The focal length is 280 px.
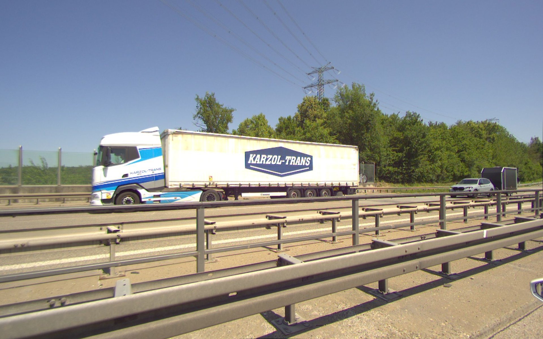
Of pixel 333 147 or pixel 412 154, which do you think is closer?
pixel 333 147

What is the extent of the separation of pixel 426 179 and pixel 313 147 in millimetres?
36811

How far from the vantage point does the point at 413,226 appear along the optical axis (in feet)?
23.0

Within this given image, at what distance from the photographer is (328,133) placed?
36.4m

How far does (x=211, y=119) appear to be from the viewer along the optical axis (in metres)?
52.2

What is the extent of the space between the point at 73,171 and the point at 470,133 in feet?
269

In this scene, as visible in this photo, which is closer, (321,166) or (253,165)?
(253,165)

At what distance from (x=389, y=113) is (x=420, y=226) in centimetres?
4666

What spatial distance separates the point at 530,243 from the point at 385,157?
38354 mm

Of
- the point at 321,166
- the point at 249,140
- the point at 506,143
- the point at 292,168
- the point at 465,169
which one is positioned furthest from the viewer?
the point at 506,143

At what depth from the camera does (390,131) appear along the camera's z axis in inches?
1743

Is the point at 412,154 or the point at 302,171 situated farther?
the point at 412,154

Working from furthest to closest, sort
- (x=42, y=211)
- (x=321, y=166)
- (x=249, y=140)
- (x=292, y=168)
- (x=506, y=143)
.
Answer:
(x=506, y=143), (x=321, y=166), (x=292, y=168), (x=249, y=140), (x=42, y=211)

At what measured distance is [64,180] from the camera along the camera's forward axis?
19.3 m

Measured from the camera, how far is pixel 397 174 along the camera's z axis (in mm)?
42121

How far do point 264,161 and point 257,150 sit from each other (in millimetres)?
730

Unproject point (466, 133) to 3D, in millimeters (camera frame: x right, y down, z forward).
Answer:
(49236, -9306, 71078)

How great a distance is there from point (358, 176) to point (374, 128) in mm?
17416

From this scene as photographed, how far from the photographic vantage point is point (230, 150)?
1575 centimetres

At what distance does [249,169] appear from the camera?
1632cm

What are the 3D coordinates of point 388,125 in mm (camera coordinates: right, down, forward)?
(18669, -7235, 45164)

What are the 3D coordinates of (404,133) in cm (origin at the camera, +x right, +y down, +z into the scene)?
(1988, -554, 4216)

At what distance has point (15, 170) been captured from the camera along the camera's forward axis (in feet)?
58.3
